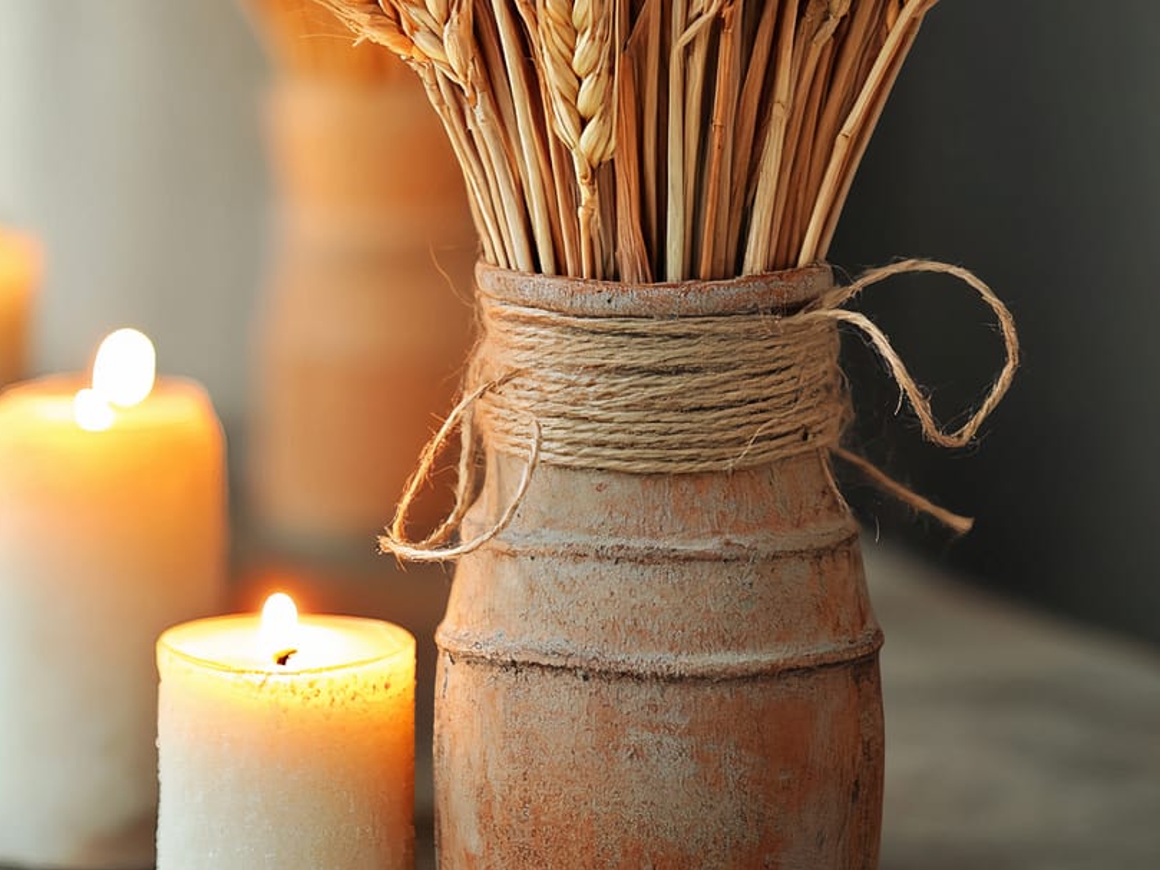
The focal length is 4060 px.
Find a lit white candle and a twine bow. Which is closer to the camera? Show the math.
Lit white candle: pixel (75, 605), depth ≈ 114.9 cm
Twine bow: pixel (720, 407), depth ≈ 98.5 cm
Comparison: 98.5 < 114.9
Closer: twine bow
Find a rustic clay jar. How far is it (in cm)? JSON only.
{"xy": [661, 734], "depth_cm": 97.7}
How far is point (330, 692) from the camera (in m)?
1.01
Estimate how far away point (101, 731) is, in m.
1.15
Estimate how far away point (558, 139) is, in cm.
99.0
